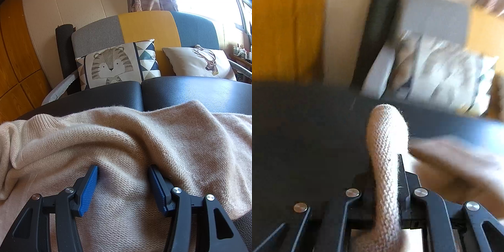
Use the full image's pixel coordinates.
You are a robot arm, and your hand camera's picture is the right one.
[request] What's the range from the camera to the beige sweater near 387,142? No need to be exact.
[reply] 11 cm
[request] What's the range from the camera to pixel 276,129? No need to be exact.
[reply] 33 cm
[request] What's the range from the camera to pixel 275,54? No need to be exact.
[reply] 66 cm
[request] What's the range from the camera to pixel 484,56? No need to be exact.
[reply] 73 cm
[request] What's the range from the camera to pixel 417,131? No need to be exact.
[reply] 38 cm
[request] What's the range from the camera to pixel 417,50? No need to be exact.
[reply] 73 cm
